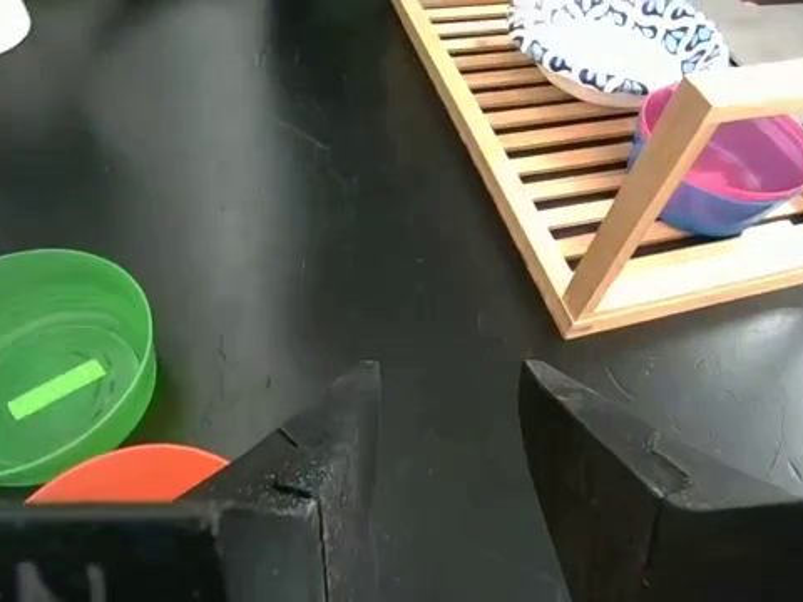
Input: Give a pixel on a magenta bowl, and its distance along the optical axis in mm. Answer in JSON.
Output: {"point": [735, 159], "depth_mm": 404}
